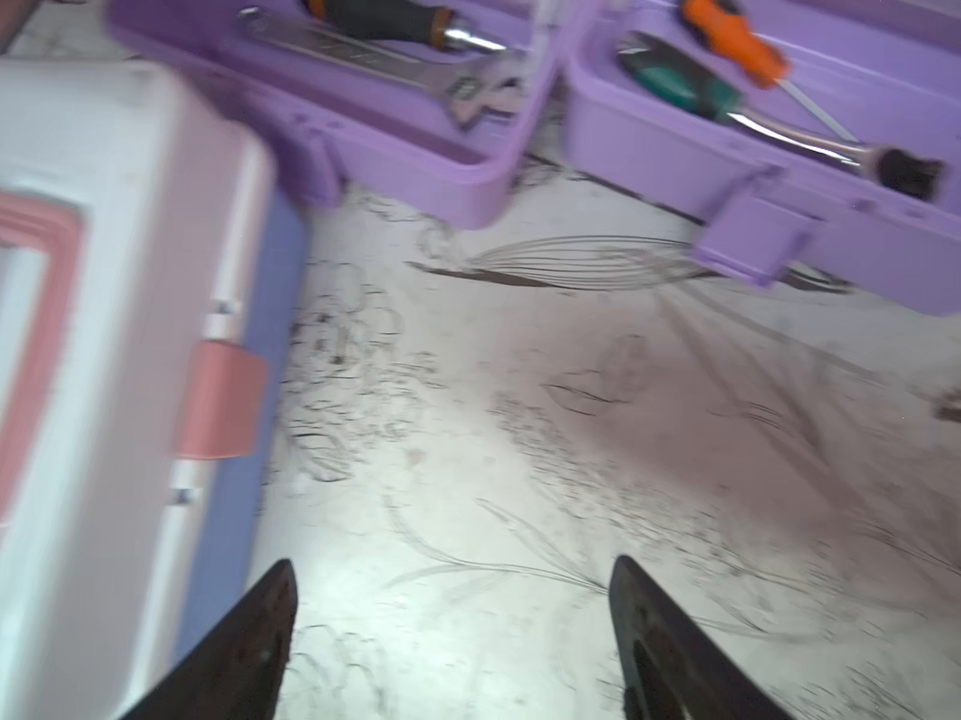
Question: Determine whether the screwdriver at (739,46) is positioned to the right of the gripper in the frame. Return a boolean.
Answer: true

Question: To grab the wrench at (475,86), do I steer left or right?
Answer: right

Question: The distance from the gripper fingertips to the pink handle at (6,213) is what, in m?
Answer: 0.215 metres

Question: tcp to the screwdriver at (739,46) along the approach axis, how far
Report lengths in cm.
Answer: 25.9 centimetres

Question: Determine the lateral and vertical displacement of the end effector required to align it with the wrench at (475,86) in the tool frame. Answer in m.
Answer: right: 0.014 metres and up: 0.117 metres

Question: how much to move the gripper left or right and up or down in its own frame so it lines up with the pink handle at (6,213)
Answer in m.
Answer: left: 0.179 metres and up: 0.062 metres

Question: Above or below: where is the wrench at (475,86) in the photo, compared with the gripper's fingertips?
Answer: above

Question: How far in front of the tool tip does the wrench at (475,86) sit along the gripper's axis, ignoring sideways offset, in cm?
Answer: 27.0 centimetres

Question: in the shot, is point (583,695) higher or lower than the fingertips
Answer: lower

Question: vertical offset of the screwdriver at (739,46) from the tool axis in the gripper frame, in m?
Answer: up: 0.137 metres

